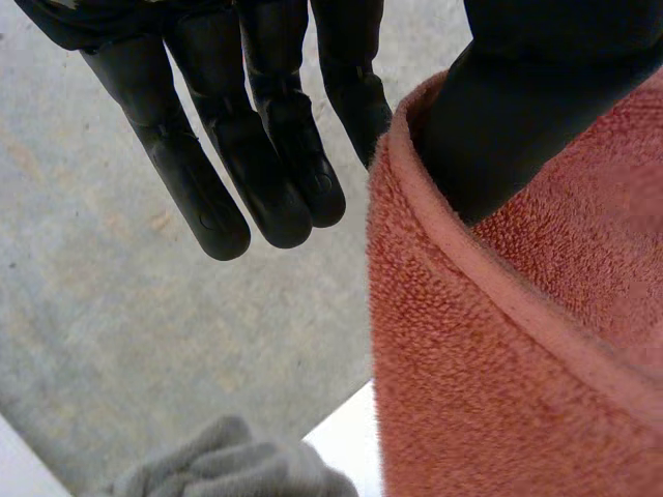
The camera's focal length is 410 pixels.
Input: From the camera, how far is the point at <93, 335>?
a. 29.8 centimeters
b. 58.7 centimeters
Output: b
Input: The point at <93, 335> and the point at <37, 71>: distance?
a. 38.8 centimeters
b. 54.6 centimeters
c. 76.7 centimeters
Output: a
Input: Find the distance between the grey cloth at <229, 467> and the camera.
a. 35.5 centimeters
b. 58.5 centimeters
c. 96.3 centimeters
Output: a
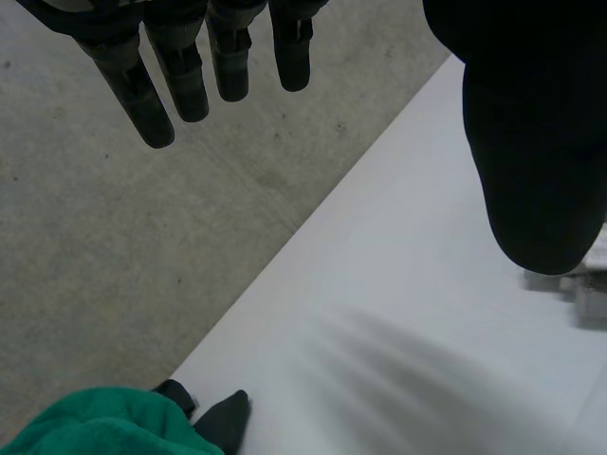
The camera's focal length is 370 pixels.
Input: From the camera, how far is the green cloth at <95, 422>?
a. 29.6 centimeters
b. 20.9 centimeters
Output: a
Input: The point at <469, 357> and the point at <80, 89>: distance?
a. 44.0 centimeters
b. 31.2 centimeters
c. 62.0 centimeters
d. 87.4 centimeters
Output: c
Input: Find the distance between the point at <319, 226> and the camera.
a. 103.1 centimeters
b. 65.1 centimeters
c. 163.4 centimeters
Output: b
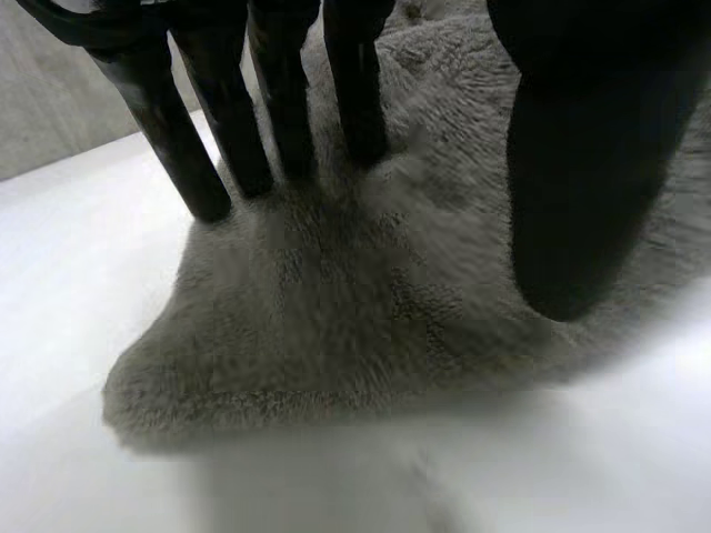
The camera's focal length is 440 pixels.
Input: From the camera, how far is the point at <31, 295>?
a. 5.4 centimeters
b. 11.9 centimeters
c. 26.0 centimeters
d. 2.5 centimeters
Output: c
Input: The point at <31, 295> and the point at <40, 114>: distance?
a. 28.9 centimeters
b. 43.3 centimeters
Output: b
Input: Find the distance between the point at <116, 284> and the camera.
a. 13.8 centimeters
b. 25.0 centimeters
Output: b
